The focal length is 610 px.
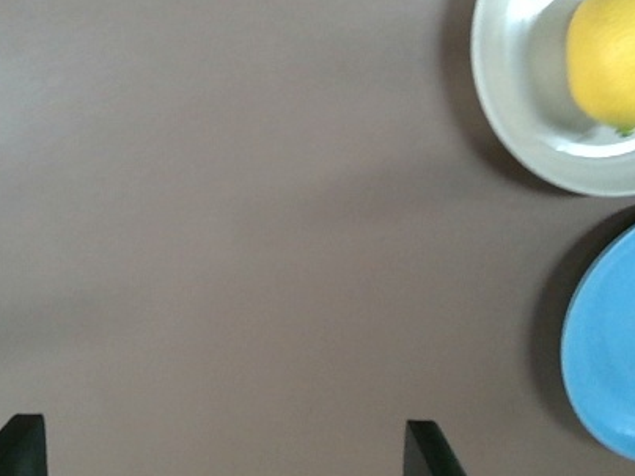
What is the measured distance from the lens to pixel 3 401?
0.407 meters

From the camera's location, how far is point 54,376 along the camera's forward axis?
407 mm

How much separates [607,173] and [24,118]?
0.372 metres

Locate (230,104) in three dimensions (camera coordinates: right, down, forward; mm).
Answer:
(-55, -84, 376)

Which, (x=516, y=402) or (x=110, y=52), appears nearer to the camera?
(x=110, y=52)

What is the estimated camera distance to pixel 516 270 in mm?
435

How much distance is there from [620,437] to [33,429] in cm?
44.0

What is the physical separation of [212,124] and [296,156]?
0.186ft

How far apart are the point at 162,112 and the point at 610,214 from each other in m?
0.310

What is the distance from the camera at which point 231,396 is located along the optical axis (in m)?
0.430

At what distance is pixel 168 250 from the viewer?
1.297 ft

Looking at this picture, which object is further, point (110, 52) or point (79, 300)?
point (79, 300)

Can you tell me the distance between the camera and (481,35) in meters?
0.367

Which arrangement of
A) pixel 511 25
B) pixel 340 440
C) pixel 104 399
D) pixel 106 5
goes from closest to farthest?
pixel 106 5, pixel 511 25, pixel 104 399, pixel 340 440

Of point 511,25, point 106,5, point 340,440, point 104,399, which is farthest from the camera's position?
point 340,440

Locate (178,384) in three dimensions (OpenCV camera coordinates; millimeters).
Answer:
(-98, 102, 422)

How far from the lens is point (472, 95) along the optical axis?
15.65 inches

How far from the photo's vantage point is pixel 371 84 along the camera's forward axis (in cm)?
38.6

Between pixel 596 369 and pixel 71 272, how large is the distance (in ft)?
1.221

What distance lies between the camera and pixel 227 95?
1.228ft

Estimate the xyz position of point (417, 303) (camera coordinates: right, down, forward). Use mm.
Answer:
(68, 45, 431)

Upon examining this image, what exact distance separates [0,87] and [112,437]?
0.250m

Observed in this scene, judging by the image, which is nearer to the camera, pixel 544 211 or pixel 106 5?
pixel 106 5
